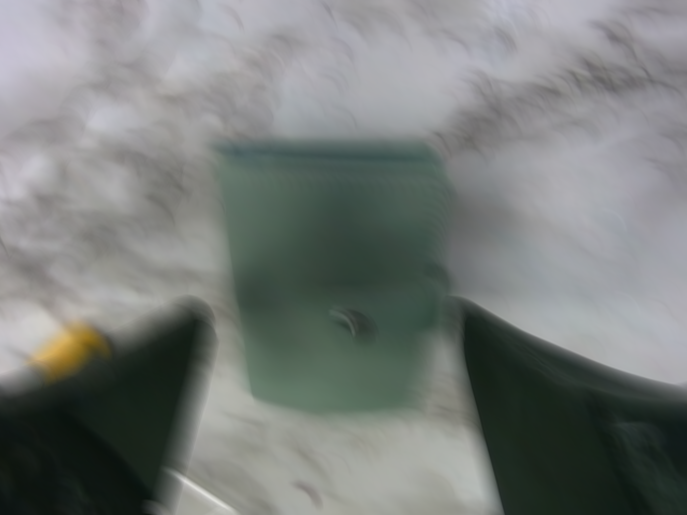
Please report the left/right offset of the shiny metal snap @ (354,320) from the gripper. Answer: 0.8 centimetres right
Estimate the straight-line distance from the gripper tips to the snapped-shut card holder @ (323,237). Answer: ~3.0 centimetres
